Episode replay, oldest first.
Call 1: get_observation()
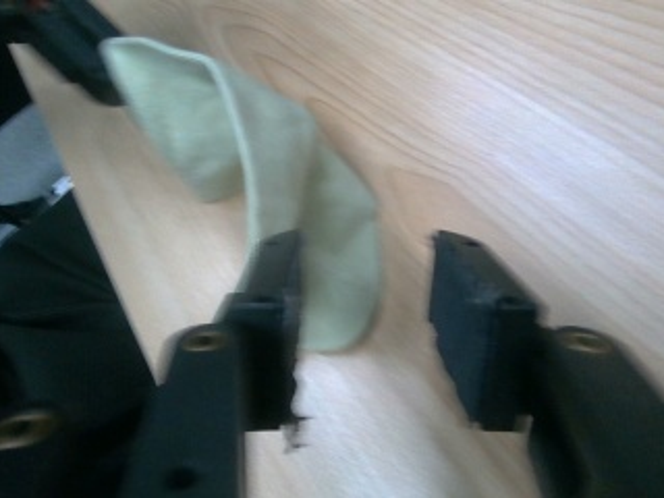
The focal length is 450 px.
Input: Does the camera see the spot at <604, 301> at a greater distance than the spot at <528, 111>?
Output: no
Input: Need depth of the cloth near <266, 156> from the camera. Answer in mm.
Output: roughly 153 mm
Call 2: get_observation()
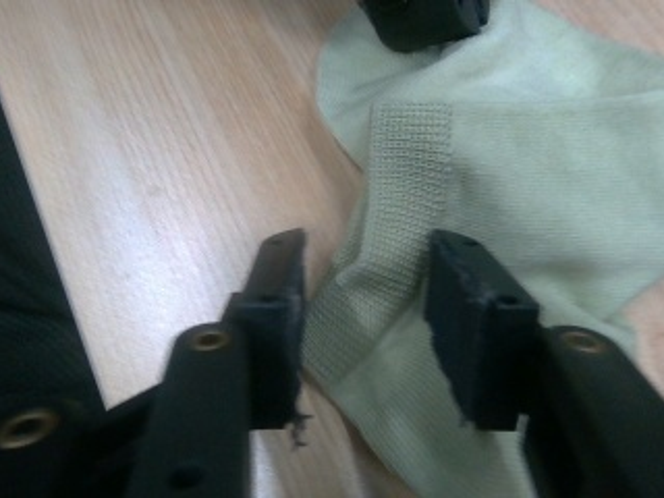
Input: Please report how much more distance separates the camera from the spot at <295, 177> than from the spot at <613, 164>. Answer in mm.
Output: roughly 42 mm
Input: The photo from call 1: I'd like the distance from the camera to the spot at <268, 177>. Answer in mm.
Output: roughly 150 mm
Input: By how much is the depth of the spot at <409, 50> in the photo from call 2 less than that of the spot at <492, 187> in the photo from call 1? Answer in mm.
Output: 36 mm
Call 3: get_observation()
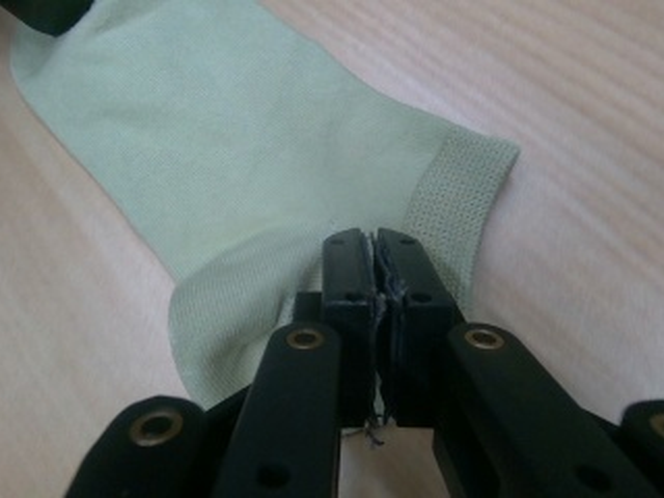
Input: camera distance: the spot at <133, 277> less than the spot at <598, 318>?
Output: no
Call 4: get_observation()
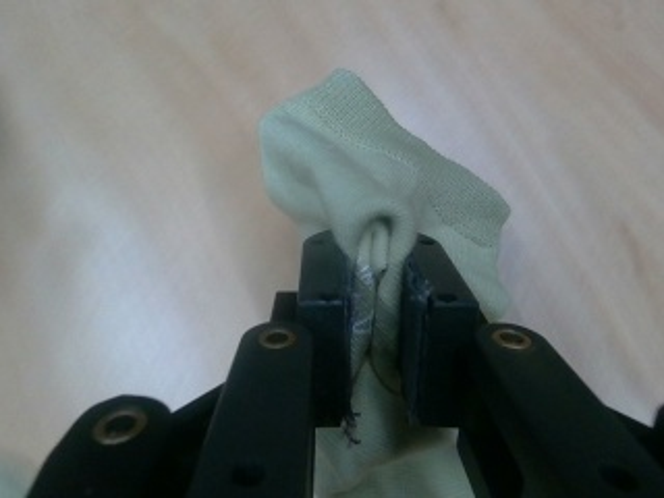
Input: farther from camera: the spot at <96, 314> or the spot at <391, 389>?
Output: the spot at <96, 314>
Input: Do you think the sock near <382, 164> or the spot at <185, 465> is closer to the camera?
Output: the spot at <185, 465>
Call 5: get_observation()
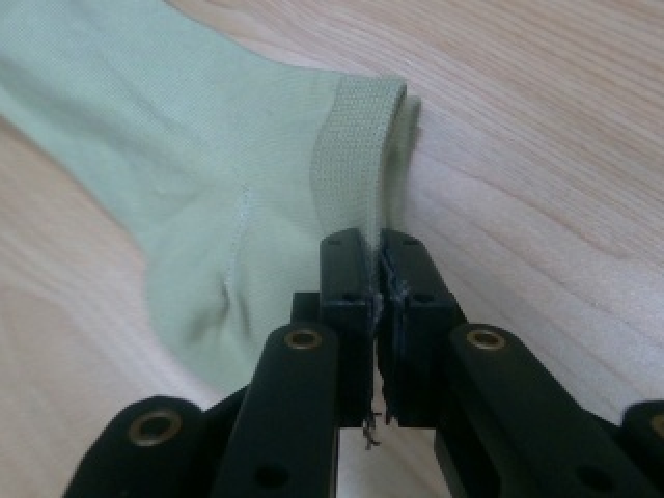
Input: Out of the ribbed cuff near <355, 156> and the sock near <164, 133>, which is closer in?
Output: the ribbed cuff
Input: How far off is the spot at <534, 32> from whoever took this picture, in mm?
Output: roughly 149 mm
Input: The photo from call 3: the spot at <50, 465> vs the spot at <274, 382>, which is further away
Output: the spot at <50, 465>
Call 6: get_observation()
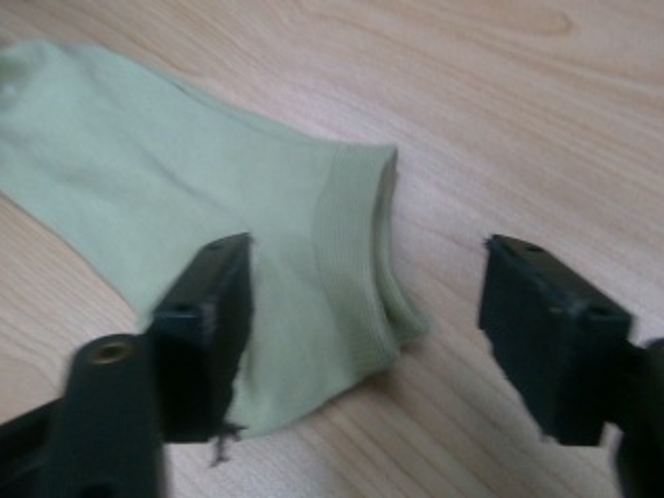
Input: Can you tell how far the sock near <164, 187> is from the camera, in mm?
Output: roughly 155 mm
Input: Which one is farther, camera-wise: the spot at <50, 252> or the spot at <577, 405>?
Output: the spot at <50, 252>
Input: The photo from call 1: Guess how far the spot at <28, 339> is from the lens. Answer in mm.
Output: roughly 235 mm
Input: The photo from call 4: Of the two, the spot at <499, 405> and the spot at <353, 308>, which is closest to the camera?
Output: the spot at <499, 405>
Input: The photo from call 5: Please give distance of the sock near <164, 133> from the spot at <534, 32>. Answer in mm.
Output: roughly 123 mm
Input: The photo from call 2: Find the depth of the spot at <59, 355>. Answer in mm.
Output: roughly 145 mm
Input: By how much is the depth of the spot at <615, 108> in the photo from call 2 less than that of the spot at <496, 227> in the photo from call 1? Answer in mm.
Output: 75 mm
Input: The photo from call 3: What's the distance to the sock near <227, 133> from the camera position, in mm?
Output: roughly 120 mm
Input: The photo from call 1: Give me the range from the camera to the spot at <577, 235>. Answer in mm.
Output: roughly 144 mm
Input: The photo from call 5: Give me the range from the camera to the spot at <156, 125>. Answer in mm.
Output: roughly 134 mm
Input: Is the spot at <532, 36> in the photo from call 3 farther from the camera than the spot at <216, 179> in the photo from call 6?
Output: no
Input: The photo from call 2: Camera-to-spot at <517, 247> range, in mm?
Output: roughly 85 mm
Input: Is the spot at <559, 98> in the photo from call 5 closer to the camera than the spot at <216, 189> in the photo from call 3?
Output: no
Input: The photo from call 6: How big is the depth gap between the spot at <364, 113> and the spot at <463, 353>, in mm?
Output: roughly 30 mm
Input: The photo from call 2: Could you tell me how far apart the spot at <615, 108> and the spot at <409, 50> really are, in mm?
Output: roughly 61 mm
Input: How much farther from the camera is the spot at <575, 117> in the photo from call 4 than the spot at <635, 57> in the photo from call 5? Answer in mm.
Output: 32 mm
